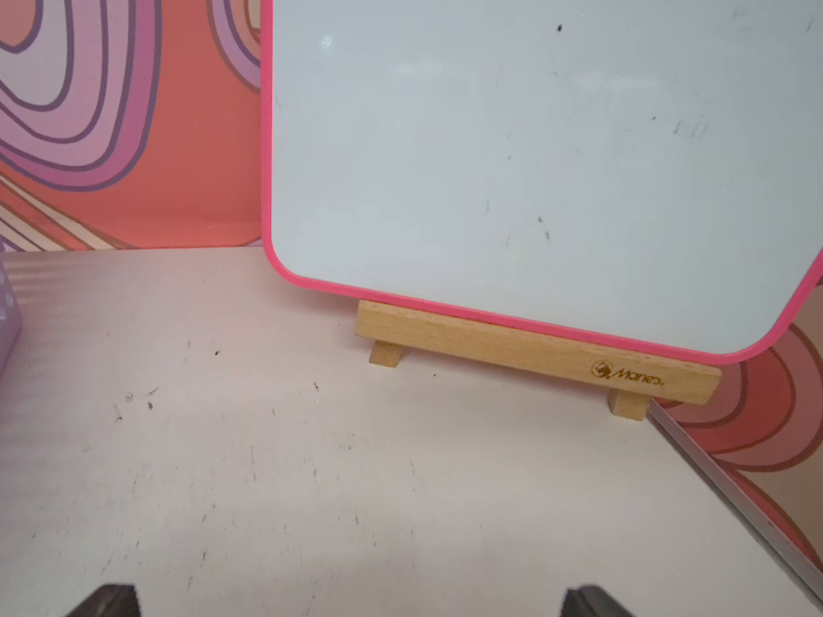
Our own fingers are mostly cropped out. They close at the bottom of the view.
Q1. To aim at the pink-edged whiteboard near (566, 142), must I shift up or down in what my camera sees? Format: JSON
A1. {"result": "up"}

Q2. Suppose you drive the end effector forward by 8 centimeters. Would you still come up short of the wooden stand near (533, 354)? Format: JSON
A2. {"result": true}

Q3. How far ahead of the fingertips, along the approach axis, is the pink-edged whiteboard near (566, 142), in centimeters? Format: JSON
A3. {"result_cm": 16.4}

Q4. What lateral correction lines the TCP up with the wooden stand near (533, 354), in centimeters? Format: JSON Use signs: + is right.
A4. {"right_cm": 9.8}

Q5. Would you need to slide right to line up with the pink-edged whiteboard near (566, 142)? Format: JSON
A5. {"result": true}

